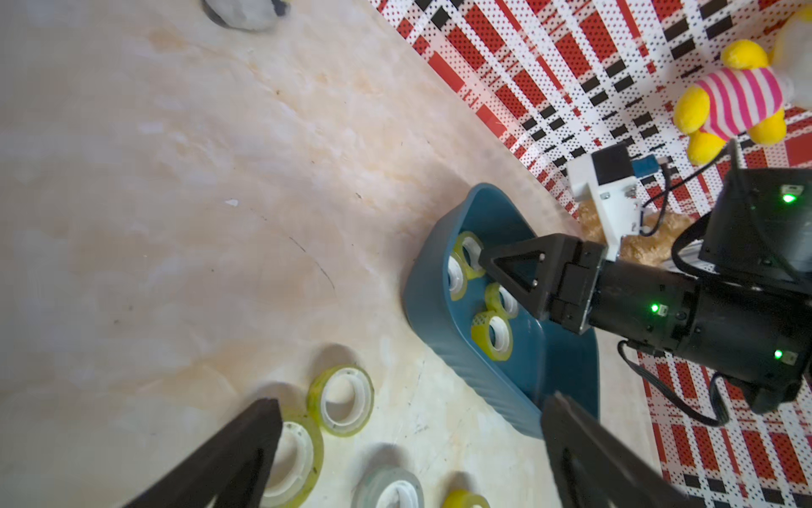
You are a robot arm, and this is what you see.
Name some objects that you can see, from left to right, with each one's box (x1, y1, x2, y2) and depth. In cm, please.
- yellow tape roll: [260, 408, 324, 508], 16.3 cm
- yellow tape roll: [307, 364, 374, 437], 18.7 cm
- red checkered cloth: [370, 0, 812, 506], 44.9 cm
- blue plastic bin: [403, 183, 599, 439], 36.5 cm
- yellow tape roll: [447, 251, 467, 301], 28.6 cm
- yellow tape roll: [471, 311, 513, 362], 30.1 cm
- brown plush toy: [579, 200, 694, 266], 41.6 cm

